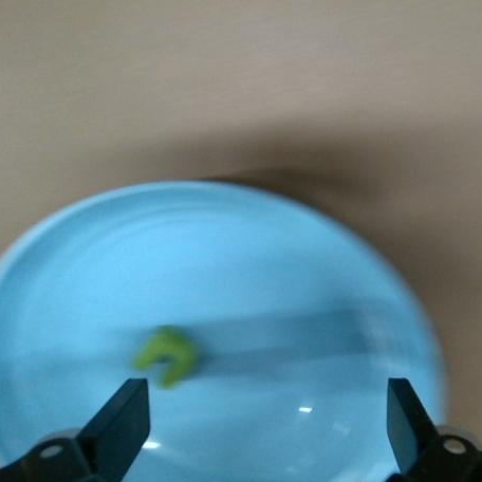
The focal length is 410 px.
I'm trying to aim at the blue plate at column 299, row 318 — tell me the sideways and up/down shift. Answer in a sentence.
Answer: Shift 1.2 centimetres right and 2.4 centimetres up.
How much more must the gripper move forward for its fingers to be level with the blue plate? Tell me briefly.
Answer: Still 1.5 centimetres.
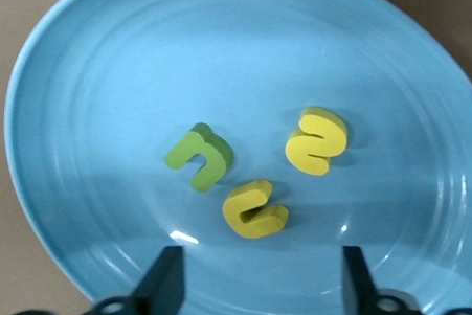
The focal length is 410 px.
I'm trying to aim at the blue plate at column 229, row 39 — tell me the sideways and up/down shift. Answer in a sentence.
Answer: Shift 1.0 centimetres left and 8.9 centimetres up.
